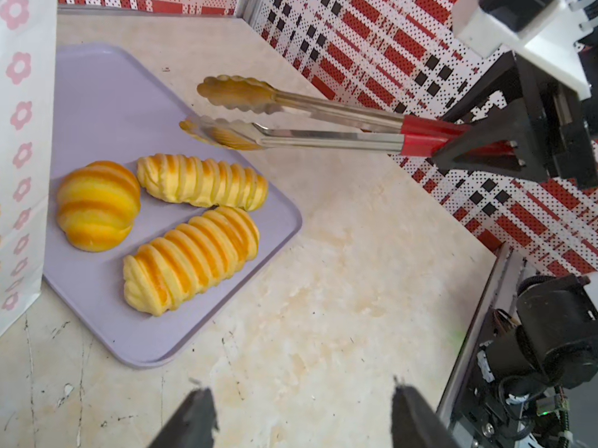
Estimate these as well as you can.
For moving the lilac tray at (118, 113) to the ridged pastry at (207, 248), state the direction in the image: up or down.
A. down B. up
A. down
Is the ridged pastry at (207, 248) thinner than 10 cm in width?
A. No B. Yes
B. Yes
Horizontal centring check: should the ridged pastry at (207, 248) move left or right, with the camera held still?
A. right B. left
A. right
